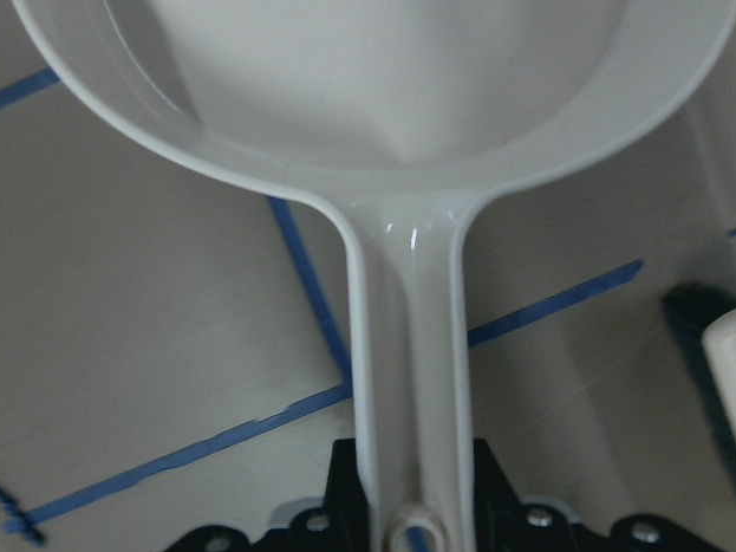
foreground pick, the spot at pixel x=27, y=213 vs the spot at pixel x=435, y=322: the spot at pixel x=435, y=322
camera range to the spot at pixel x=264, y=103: 18.7 centimetres
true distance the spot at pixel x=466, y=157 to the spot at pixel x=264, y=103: 7.1 centimetres
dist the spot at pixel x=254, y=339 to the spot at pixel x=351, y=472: 21.6 centimetres
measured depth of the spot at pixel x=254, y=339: 33.6 centimetres
